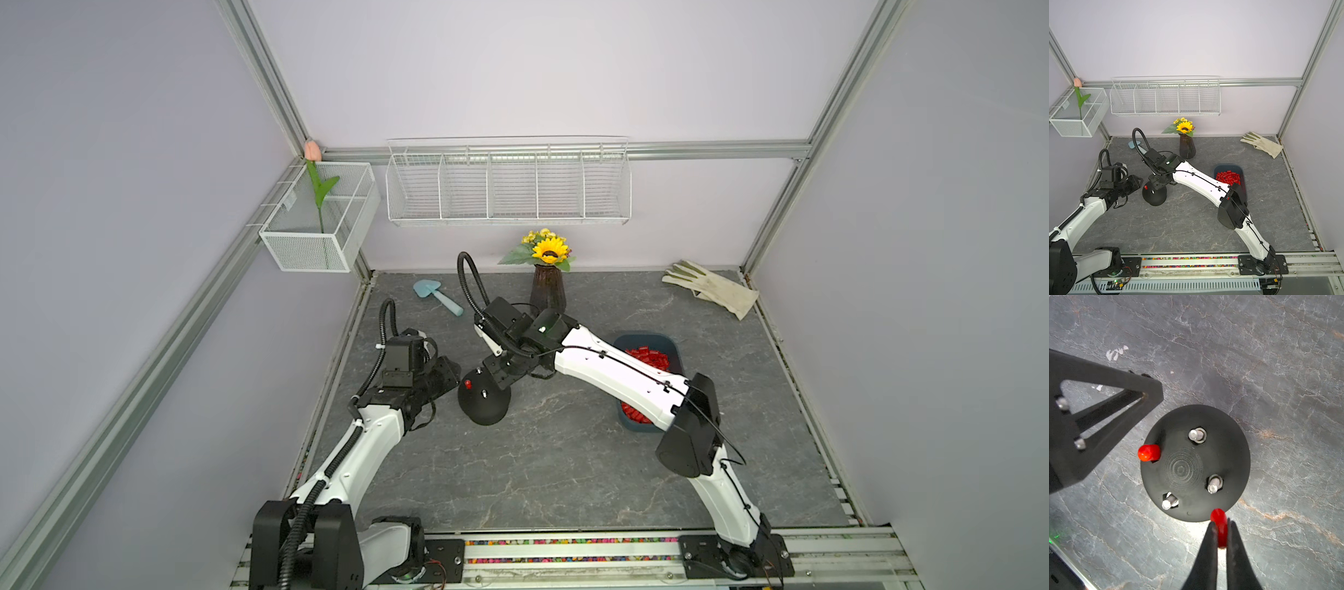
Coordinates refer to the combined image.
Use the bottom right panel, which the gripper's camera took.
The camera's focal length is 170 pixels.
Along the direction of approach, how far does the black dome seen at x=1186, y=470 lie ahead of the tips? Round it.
Around 0.05 meters to go.
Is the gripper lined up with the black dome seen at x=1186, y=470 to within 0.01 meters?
no
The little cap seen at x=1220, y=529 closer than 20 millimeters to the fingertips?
yes
